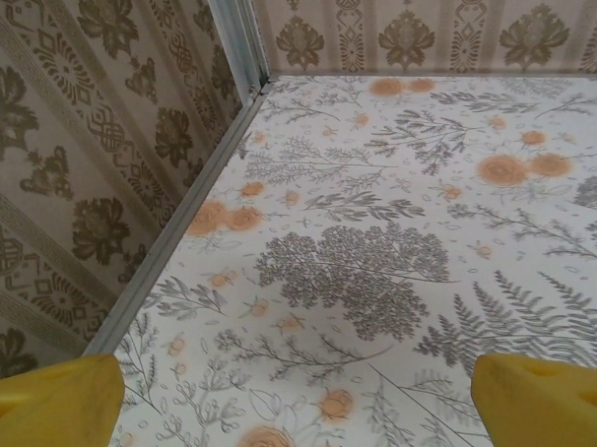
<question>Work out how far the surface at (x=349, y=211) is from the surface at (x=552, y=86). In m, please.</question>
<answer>Looks like 0.27 metres.</answer>
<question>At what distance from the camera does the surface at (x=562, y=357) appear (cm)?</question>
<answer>Around 24 centimetres.</answer>
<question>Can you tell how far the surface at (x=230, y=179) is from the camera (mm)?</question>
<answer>It's roughly 407 millimetres from the lens.</answer>
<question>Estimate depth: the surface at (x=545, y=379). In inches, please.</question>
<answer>Roughly 3 inches.</answer>
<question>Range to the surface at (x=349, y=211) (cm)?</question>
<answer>That's 35 centimetres.</answer>
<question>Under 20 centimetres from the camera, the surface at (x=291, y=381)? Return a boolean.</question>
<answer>False</answer>
